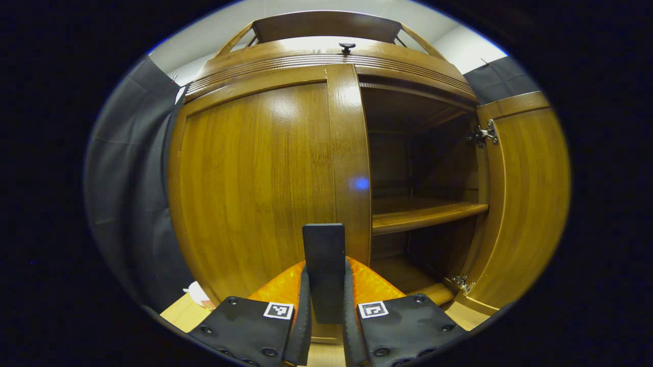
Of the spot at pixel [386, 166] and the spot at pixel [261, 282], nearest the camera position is the spot at pixel [261, 282].
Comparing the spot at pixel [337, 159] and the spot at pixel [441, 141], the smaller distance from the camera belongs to the spot at pixel [337, 159].
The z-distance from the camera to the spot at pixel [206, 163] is 18.5 centimeters.
